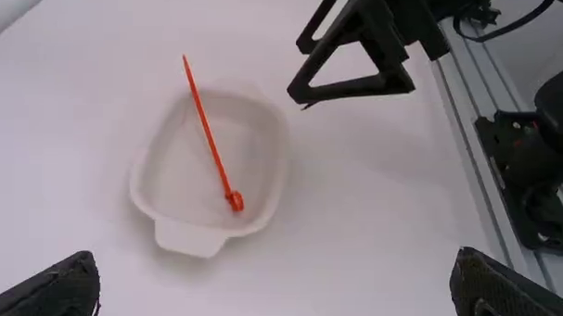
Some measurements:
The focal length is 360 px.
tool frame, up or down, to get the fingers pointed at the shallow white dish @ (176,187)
down
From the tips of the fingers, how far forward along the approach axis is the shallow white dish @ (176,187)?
25.0 cm
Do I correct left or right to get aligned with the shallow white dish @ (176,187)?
left
